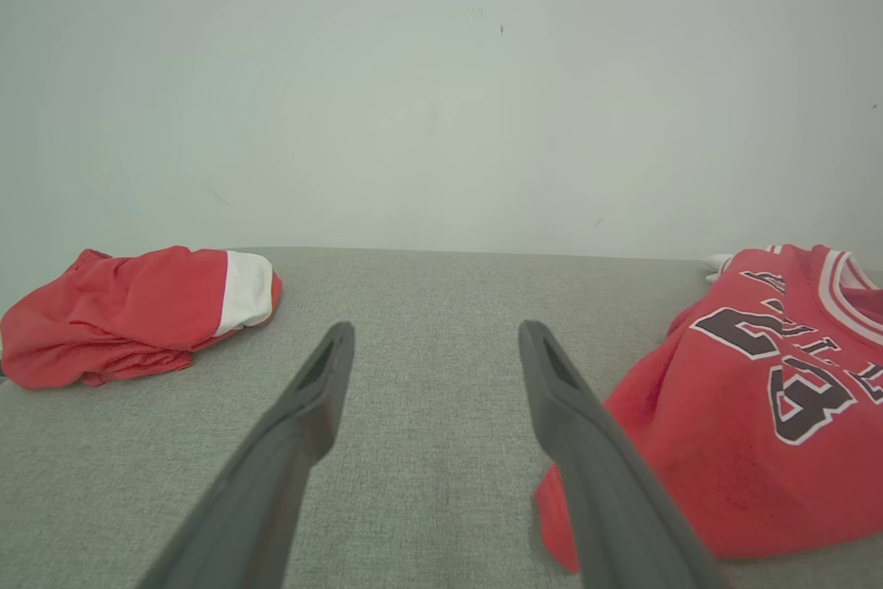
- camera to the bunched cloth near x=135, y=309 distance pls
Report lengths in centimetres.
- 27.9 centimetres
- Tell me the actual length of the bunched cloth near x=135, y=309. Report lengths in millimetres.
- 199 millimetres
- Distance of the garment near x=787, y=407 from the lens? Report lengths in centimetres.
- 22.4 centimetres
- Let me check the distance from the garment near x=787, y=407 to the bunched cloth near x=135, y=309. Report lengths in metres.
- 0.414 metres
